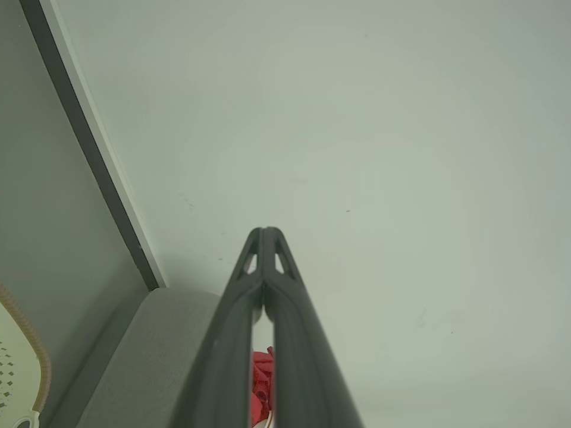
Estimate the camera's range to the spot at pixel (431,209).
57.7 centimeters
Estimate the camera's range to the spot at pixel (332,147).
55.5 centimeters
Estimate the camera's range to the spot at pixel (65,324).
55.4 centimeters
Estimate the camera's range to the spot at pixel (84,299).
61.3 centimeters
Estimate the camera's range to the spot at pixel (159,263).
74.4 centimeters
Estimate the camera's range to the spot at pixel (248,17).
48.7 centimeters
